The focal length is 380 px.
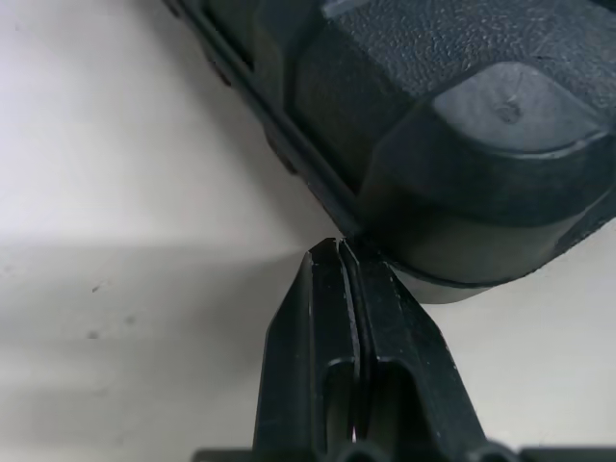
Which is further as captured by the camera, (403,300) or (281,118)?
(281,118)

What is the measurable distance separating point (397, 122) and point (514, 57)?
2.4cm

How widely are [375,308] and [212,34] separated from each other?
9.3cm

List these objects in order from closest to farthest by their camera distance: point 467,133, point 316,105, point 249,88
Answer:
1. point 467,133
2. point 316,105
3. point 249,88

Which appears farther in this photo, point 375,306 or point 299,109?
point 299,109

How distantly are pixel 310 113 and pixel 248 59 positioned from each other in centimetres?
3.1

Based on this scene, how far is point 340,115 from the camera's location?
2.94 inches

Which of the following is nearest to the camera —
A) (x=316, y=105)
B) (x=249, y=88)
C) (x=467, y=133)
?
(x=467, y=133)

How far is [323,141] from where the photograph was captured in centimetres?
8.6

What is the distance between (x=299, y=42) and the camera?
7.6 cm

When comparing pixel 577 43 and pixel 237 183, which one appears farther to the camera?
pixel 237 183

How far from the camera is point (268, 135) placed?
103mm

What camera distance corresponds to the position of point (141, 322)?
0.102m

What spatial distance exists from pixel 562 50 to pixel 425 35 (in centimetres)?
2.5

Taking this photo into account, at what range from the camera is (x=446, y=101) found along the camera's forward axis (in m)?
0.060

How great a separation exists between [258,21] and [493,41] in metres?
0.050

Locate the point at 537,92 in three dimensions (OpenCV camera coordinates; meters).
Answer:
(0.038, -0.023, 0.062)

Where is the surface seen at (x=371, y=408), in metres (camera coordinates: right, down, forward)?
(0.011, 0.030, 0.064)

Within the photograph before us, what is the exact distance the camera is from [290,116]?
0.305 feet

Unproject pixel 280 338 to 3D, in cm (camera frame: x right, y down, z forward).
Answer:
(-0.4, 1.8, 6.2)

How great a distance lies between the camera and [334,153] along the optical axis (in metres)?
0.084

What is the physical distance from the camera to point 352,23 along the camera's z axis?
69 mm
